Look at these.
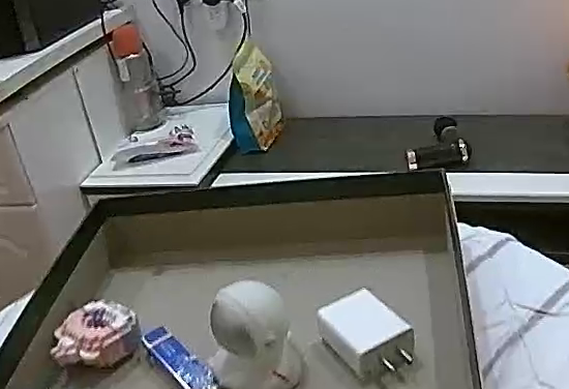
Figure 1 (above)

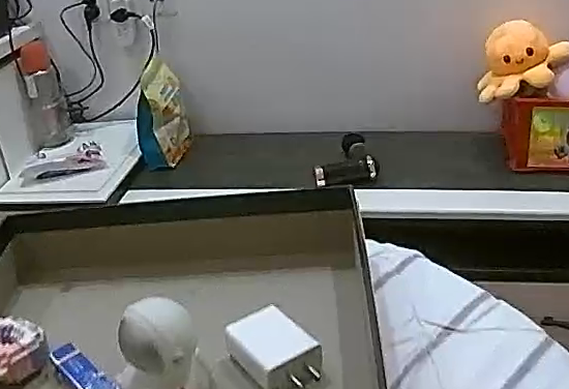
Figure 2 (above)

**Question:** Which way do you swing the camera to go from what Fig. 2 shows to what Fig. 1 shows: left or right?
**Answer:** left

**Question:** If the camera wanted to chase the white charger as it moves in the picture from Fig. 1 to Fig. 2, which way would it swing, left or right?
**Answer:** left

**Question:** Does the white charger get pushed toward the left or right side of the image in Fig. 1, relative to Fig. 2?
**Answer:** right

